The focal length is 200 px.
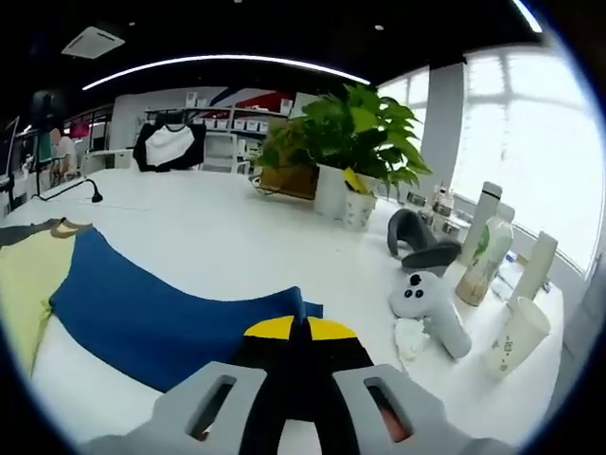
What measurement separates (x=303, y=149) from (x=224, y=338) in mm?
468

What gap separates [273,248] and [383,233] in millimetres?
304

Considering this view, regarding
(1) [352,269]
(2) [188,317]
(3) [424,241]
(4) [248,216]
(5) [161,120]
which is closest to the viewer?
(2) [188,317]

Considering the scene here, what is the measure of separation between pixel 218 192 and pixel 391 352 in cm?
56.6

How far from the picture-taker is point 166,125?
2.825ft

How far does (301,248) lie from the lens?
1.063 feet

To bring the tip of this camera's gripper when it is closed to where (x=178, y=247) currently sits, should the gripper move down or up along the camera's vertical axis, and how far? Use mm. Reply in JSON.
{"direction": "up", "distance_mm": 25}

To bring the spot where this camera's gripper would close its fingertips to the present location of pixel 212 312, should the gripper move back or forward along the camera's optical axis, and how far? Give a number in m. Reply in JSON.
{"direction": "forward", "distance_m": 0.035}

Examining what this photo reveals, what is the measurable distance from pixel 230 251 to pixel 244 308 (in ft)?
0.397

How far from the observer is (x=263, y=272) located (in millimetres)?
245

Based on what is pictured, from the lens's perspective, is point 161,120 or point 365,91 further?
point 161,120

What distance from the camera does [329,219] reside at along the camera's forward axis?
1.637 feet

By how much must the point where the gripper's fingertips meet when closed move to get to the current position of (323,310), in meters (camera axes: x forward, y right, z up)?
(0.072, 0.013, -0.034)

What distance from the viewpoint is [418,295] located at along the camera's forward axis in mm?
189

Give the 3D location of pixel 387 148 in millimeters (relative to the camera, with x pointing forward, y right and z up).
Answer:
(419, 207, 187)

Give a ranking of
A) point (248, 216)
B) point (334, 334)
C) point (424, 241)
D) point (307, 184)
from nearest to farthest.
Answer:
1. point (334, 334)
2. point (424, 241)
3. point (248, 216)
4. point (307, 184)

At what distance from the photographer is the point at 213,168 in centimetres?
203.8

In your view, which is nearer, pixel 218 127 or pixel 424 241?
pixel 424 241

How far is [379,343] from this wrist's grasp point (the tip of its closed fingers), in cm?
9.5

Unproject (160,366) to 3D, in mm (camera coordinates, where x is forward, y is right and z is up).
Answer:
(94, -106, -105)

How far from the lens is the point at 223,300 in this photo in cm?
18.4

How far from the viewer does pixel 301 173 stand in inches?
25.45

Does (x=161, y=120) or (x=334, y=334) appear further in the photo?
(x=161, y=120)

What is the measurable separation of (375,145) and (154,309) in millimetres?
480

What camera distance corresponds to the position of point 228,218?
1.276 feet

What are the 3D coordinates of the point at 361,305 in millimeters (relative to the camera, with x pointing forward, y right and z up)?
(215, 71, -93)

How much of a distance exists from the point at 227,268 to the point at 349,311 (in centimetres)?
15.5
